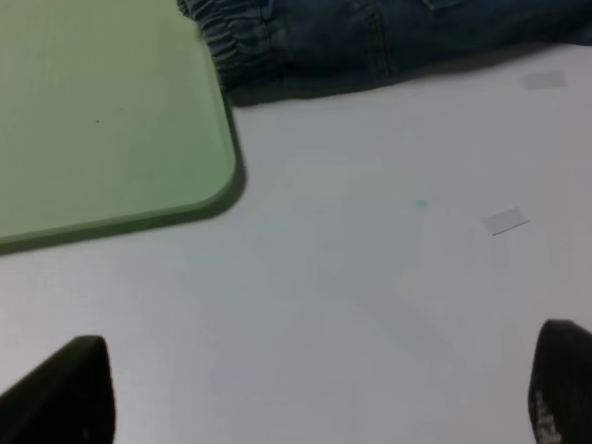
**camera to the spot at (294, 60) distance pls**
42.1 cm.

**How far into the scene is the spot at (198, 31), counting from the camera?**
45.7 cm.

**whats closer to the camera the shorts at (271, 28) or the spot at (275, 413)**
The spot at (275, 413).

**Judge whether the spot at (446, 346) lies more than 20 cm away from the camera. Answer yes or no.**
Yes.

